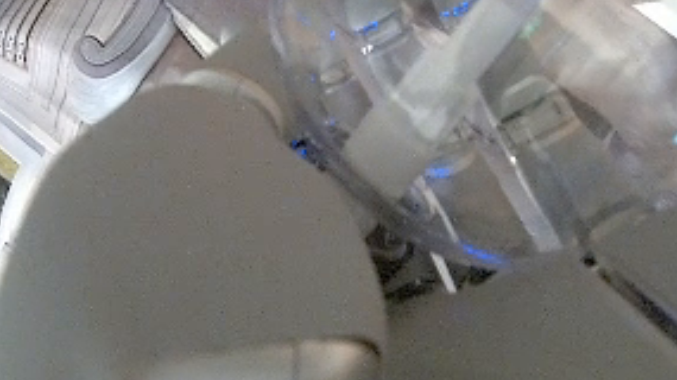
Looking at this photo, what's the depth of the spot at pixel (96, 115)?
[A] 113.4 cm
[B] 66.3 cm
[B] 66.3 cm
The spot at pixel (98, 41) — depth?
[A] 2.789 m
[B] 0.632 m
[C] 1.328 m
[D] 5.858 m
[B] 0.632 m
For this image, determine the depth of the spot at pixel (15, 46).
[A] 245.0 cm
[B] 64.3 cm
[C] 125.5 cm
[B] 64.3 cm
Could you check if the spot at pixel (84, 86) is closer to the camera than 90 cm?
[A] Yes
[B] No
[A] Yes
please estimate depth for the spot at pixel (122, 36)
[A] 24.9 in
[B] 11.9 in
[A] 24.9 in
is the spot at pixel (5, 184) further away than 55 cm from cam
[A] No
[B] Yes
[B] Yes
